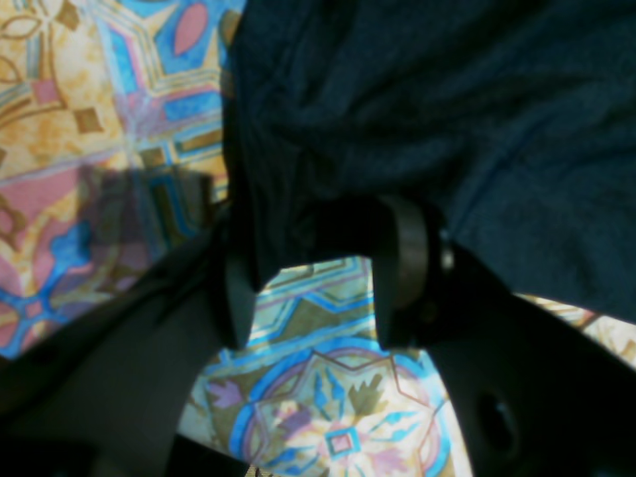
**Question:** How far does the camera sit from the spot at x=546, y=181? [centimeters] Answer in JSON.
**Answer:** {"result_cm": 13.0}

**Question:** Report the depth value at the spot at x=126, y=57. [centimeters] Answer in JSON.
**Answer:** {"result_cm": 12.2}

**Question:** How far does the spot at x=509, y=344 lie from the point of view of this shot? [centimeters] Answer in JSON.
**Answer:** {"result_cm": 6.5}

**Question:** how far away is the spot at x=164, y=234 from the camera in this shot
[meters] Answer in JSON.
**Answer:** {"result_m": 0.128}

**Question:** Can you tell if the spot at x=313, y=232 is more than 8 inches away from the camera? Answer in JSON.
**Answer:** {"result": false}

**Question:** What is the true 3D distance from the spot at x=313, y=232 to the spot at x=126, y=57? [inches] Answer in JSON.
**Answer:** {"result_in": 3.4}

